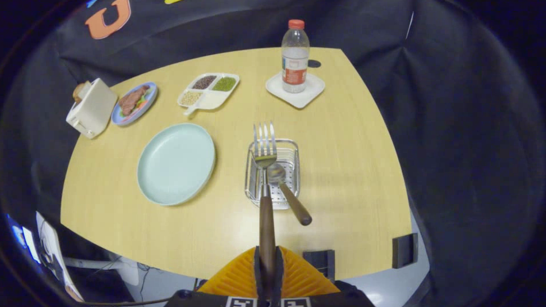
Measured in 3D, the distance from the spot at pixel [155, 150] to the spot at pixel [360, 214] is 486 mm.
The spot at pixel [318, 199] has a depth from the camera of 324 mm.
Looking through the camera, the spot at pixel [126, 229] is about 300 mm away.
